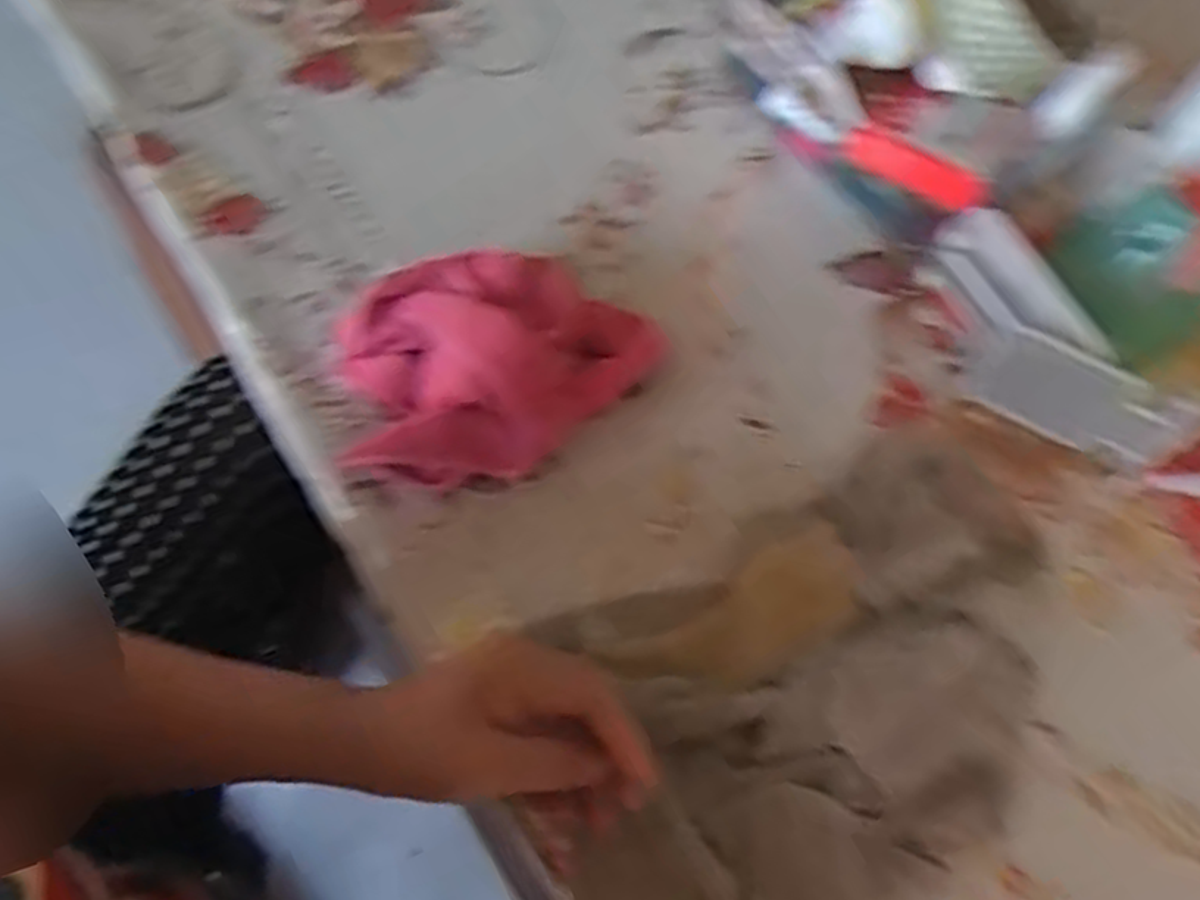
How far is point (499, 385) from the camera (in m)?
0.489
